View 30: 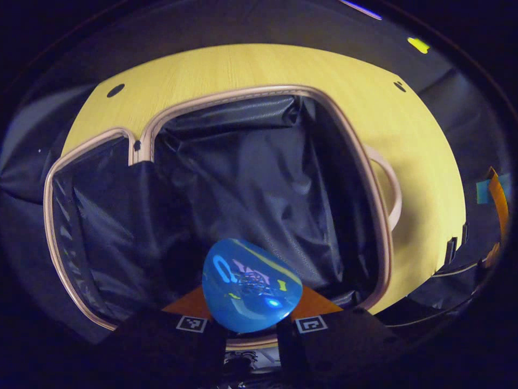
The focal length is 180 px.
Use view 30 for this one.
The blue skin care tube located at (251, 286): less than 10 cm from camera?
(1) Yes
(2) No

(1) Yes

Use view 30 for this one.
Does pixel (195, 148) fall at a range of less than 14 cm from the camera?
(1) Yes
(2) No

(2) No

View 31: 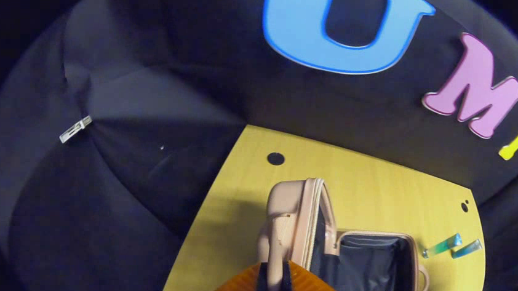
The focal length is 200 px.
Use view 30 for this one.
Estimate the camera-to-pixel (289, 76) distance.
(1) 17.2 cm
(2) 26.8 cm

(2) 26.8 cm

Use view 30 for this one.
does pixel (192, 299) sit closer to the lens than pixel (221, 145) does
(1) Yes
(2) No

(1) Yes

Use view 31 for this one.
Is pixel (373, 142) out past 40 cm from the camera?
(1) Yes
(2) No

(1) Yes

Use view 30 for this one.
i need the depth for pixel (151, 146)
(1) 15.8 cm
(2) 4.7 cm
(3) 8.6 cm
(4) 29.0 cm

(1) 15.8 cm

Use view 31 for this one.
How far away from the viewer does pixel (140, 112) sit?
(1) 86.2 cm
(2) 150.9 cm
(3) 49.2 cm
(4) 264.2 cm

(3) 49.2 cm

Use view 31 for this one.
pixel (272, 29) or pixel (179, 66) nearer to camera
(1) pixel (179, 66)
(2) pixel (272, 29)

(2) pixel (272, 29)

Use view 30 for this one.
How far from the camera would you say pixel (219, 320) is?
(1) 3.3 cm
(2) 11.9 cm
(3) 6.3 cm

(3) 6.3 cm

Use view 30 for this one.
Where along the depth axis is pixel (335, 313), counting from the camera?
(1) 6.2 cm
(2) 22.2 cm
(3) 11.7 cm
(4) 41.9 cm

(1) 6.2 cm

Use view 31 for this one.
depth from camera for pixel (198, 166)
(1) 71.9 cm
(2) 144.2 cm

(1) 71.9 cm

